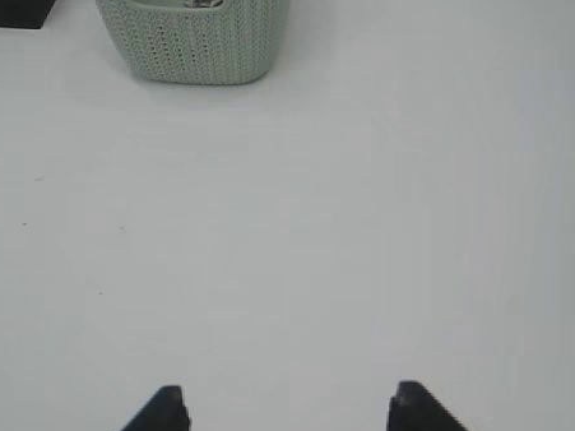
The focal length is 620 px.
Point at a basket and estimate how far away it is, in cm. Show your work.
Location: (194, 46)
Edge pixels: (111, 36), (281, 36)
Size in pixels = 281 - 111 = 170 px
Real size ≈ 13.3 cm
Distance from the camera = focal length * real size / size in pixels = 620 * 13.3 / 170 = 48.5 cm
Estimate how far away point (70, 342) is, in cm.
37.9
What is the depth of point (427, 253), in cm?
41.9
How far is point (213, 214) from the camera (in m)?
0.440
